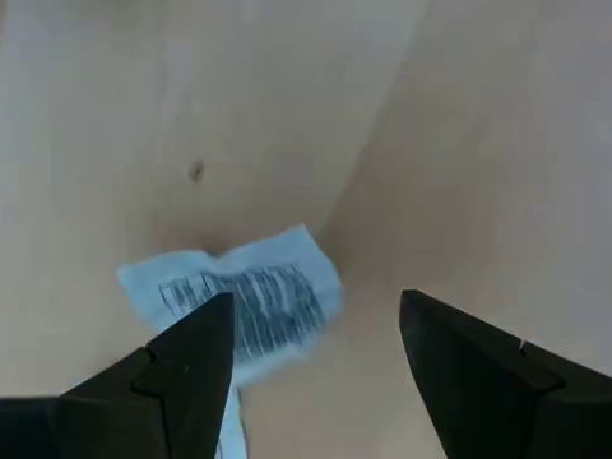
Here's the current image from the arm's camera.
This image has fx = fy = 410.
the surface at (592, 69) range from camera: 10.9 cm
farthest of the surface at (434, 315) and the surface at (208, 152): The surface at (208, 152)
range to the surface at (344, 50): 10.5 cm
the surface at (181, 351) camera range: 7.1 cm
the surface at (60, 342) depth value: 12.4 cm
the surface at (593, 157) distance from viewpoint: 11.4 cm
